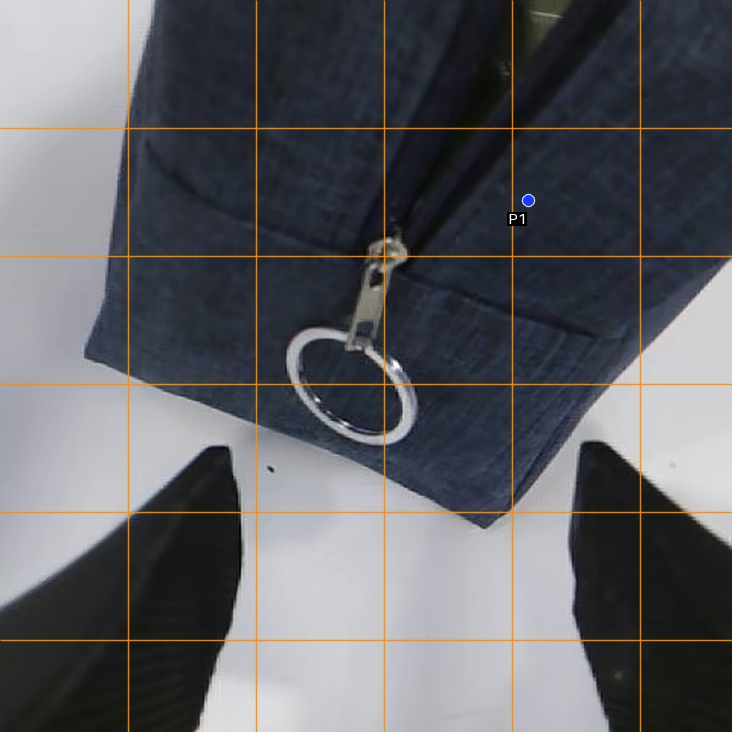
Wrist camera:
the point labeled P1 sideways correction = right 2.1 centimetres
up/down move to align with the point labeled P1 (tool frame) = up 4.3 centimetres
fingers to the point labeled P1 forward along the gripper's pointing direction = 2.2 centimetres
